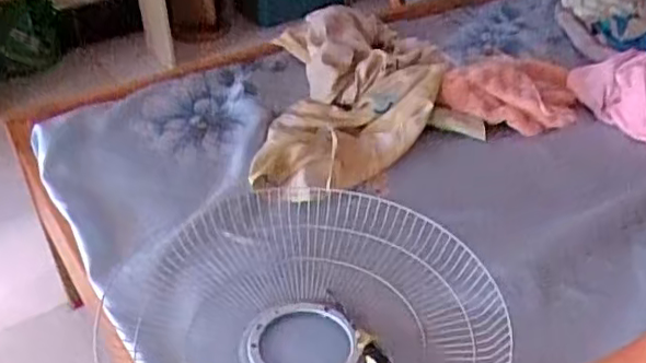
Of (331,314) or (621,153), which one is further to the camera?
(621,153)

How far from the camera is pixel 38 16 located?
2.063 meters

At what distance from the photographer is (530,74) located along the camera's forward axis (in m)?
1.149

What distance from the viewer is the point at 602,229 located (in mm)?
893

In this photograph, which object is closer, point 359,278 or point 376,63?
point 359,278

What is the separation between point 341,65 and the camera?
43.59 inches

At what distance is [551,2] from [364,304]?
929mm

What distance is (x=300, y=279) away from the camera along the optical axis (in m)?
0.801

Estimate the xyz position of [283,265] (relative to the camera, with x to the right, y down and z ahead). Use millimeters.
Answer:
(-49, 104, 817)

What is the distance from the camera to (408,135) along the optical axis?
1.025 m

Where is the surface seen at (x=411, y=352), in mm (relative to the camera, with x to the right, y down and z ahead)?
(97, 188, 721)

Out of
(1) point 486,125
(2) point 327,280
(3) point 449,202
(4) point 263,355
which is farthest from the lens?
(1) point 486,125

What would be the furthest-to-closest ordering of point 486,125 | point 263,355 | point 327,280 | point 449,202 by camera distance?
point 486,125, point 449,202, point 327,280, point 263,355

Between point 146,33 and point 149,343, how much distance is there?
165.6 cm

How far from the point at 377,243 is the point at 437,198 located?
187mm

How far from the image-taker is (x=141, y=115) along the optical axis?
3.553 ft

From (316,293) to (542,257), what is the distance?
29.5 cm

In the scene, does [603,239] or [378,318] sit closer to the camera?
[378,318]

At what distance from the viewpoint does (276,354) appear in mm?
719

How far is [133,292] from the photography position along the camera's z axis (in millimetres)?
772

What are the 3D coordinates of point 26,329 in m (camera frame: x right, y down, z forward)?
(-0.506, 0.254, 1.128)

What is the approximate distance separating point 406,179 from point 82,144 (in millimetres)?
500

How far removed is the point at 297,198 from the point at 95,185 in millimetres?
315
